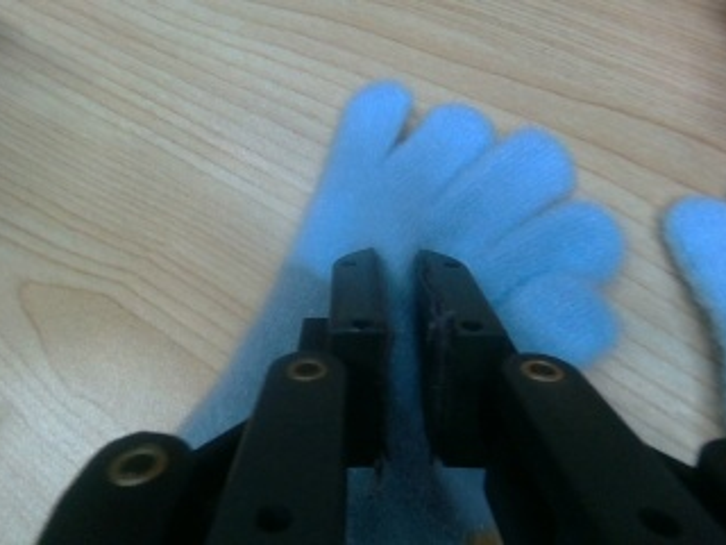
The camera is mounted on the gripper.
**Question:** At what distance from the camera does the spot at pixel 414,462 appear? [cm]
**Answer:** Roughly 8.2 centimeters.

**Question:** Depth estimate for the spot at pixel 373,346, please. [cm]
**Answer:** Depth: 7.6 centimeters.

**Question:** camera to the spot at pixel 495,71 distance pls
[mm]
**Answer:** It's roughly 144 millimeters from the lens.

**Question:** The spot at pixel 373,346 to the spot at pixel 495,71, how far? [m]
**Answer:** They're about 0.104 meters apart.

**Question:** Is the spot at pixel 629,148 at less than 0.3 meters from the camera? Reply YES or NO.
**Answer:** YES.

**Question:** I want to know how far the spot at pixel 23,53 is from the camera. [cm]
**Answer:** 15.2 centimeters, roughly.

